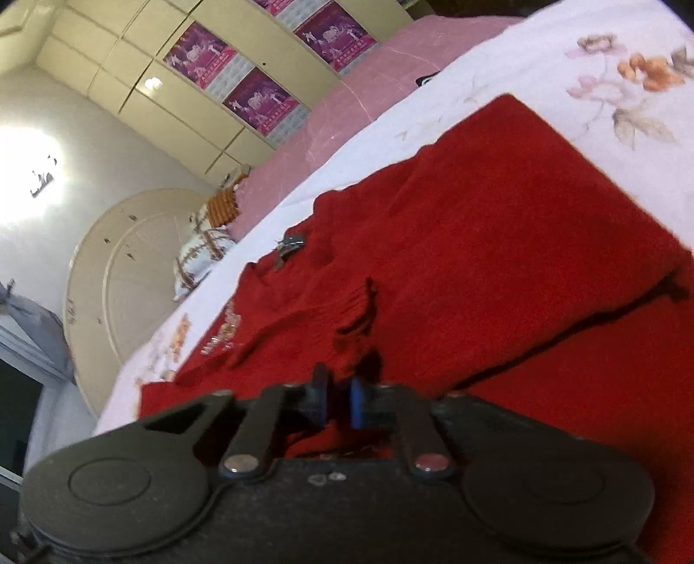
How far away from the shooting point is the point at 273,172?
1.566 m

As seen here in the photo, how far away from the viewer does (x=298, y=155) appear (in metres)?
1.400

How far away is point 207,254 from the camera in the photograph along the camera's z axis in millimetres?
1291

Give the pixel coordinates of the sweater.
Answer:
(499, 243)

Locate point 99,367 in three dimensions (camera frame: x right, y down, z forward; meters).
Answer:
(-0.979, 0.271, 1.018)

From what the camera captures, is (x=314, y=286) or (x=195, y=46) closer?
(x=314, y=286)

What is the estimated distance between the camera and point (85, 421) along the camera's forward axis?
91.7 centimetres

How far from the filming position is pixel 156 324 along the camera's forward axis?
134.1 centimetres

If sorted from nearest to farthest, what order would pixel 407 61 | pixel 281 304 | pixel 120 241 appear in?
pixel 281 304, pixel 407 61, pixel 120 241

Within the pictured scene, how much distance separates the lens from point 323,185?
33.4cm

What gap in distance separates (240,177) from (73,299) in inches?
58.44

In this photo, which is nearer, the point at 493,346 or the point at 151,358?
the point at 493,346

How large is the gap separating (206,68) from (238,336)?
7.684 feet

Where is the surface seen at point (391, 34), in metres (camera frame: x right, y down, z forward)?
(0.340, -1.872, 1.707)

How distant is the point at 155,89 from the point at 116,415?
2310 mm

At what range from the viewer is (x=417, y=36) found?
1.102 m

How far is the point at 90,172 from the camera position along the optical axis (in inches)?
56.22

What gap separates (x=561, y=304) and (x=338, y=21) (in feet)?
7.937
